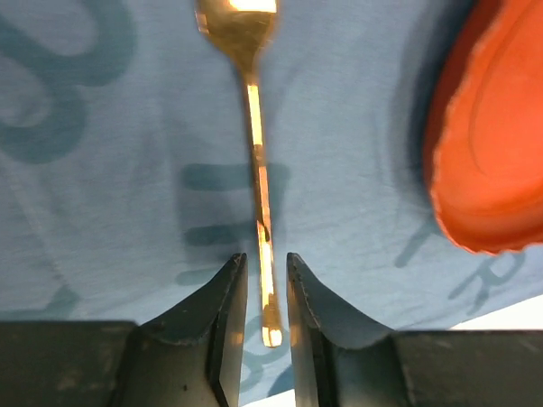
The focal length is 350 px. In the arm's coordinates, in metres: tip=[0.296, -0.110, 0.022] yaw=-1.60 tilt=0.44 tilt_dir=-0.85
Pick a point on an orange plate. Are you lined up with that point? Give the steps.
Orange plate: at (486, 134)
Where the gripper would land: (261, 254)
Offset right in the image ≈ 0.106 m
Offset up in the image ≈ 0.041 m
Image right, in the arm's axes = (cos(yaw), sin(yaw)) = (cos(-1.60), sin(-1.60)) = (-0.029, -1.000)
Image up, in the arm's axes = (-sin(yaw), cos(yaw)) = (1.000, -0.029)
Move = offset right × image right + offset up × image up = 0.106 × (-0.029, -1.000) + 0.041 × (1.000, -0.029) = (0.038, -0.107) m
Target = tip + move = (0.296, -0.110) + (0.038, -0.107) = (0.334, -0.217) m
Distance to move = √(0.038² + (-0.107)²) = 0.114 m
Lined up (within 0.02 m)? 0.114 ≥ 0.02, so no
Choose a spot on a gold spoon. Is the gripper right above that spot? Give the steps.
Gold spoon: at (239, 26)
Where the gripper would land: (261, 254)
Offset right in the image ≈ -0.007 m
Offset up in the image ≈ 0.089 m
Image right, in the arm's axes = (cos(yaw), sin(yaw)) = (cos(-1.60), sin(-1.60)) = (-0.029, -1.000)
Image up, in the arm's axes = (-sin(yaw), cos(yaw)) = (1.000, -0.029)
Move = offset right × image right + offset up × image up = -0.007 × (-0.029, -1.000) + 0.089 × (1.000, -0.029) = (0.089, 0.004) m
Target = tip + move = (0.296, -0.110) + (0.089, 0.004) = (0.385, -0.106) m
Distance to move = √(0.089² + 0.004²) = 0.089 m
Lined up (within 0.02 m)? 0.089 ≥ 0.02, so no
